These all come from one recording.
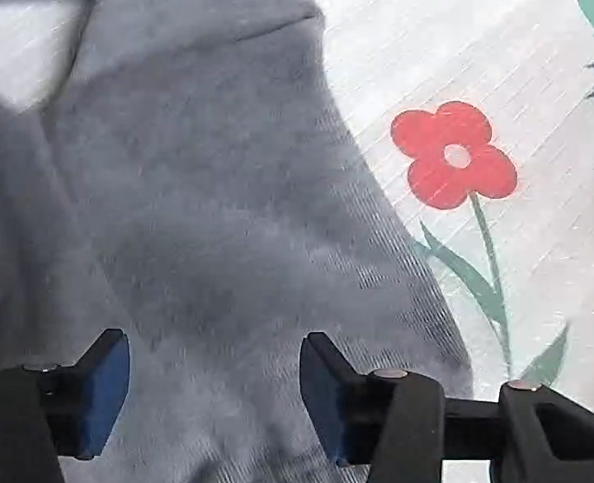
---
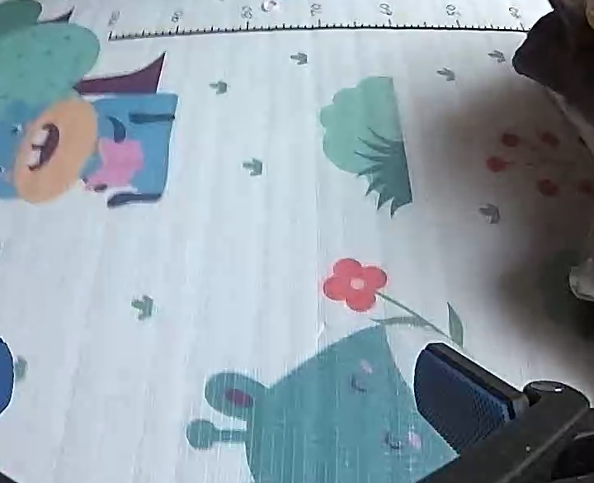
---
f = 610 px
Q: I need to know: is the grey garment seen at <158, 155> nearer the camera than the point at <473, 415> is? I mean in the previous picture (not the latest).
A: no
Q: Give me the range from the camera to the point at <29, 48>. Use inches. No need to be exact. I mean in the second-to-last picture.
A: 11 inches
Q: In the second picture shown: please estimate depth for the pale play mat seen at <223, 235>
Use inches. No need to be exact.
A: 24 inches
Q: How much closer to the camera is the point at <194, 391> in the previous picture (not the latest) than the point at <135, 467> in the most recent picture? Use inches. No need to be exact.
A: 11 inches
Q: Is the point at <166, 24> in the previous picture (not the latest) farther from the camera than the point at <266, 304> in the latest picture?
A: no
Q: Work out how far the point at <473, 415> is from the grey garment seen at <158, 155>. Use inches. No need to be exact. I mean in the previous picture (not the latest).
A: 8 inches
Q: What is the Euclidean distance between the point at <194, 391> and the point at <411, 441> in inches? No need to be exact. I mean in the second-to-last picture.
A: 6 inches
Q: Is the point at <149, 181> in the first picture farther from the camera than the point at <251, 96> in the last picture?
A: no
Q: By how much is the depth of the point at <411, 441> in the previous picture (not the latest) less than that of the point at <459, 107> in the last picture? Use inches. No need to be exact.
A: 25 inches
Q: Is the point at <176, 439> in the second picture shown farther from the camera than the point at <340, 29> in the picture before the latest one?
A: yes
